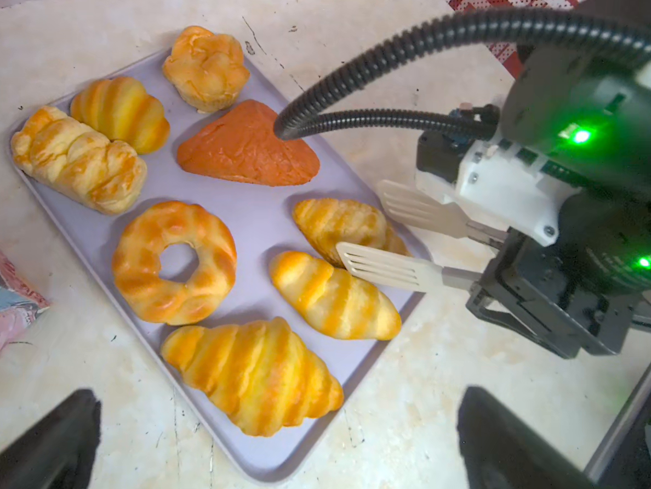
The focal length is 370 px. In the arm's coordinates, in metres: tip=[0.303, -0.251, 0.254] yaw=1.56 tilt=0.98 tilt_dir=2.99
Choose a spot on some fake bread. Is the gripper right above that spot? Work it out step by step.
Fake bread: at (252, 375)
Spot straight below the gripper: (217, 417)
Gap right in the image ≈ 0.021 m
Gap up in the image ≈ 0.025 m
Image right, in the arm's axes = (cos(yaw), sin(yaw)) = (cos(1.56), sin(1.56)) = (0.011, 1.000)
Image up, in the arm's axes = (-sin(yaw), cos(yaw)) = (-1.000, 0.011)
Move = gap right × image right + gap up × image up = 0.021 × (0.011, 1.000) + 0.025 × (-1.000, 0.011) = (-0.025, 0.021) m
Target = tip + move = (0.303, -0.251) + (-0.025, 0.021) = (0.278, -0.230) m
Distance to move = √((-0.025)² + 0.021²) = 0.033 m
Lined up (within 0.02 m)? 0.033 ≥ 0.02, so no
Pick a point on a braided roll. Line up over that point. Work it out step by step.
Braided roll: at (78, 160)
Spot straight below the gripper: (217, 417)
Gap right in the image ≈ -0.133 m
Gap up in the image ≈ 0.179 m
Image right, in the arm's axes = (cos(yaw), sin(yaw)) = (cos(1.56), sin(1.56)) = (0.011, 1.000)
Image up, in the arm's axes = (-sin(yaw), cos(yaw)) = (-1.000, 0.011)
Move = gap right × image right + gap up × image up = -0.133 × (0.011, 1.000) + 0.179 × (-1.000, 0.011) = (-0.180, -0.131) m
Target = tip + move = (0.303, -0.251) + (-0.180, -0.131) = (0.123, -0.382) m
Distance to move = √((-0.180)² + (-0.131)²) = 0.223 m
Already lined up (within 0.02 m)? 0.223 ≥ 0.02, so no
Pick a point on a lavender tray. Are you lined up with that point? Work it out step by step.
Lavender tray: at (257, 216)
Spot straight below the gripper: (217, 417)
Gap right in the image ≈ 0.029 m
Gap up in the image ≈ 0.168 m
Image right, in the arm's axes = (cos(yaw), sin(yaw)) = (cos(1.56), sin(1.56)) = (0.011, 1.000)
Image up, in the arm's axes = (-sin(yaw), cos(yaw)) = (-1.000, 0.011)
Move = gap right × image right + gap up × image up = 0.029 × (0.011, 1.000) + 0.168 × (-1.000, 0.011) = (-0.168, 0.031) m
Target = tip + move = (0.303, -0.251) + (-0.168, 0.031) = (0.135, -0.220) m
Distance to move = √((-0.168)² + 0.031²) = 0.171 m
Lined up (within 0.02 m)? 0.171 ≥ 0.02, so no
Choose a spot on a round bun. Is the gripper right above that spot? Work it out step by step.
Round bun: at (205, 68)
Spot straight below the gripper: (217, 417)
Gap right in the image ≈ -0.036 m
Gap up in the image ≈ 0.294 m
Image right, in the arm's axes = (cos(yaw), sin(yaw)) = (cos(1.56), sin(1.56)) = (0.011, 1.000)
Image up, in the arm's axes = (-sin(yaw), cos(yaw)) = (-1.000, 0.011)
Move = gap right × image right + gap up × image up = -0.036 × (0.011, 1.000) + 0.294 × (-1.000, 0.011) = (-0.294, -0.033) m
Target = tip + move = (0.303, -0.251) + (-0.294, -0.033) = (0.009, -0.284) m
Distance to move = √((-0.294)² + (-0.033)²) = 0.296 m
Lined up (within 0.02 m)? 0.296 ≥ 0.02, so no
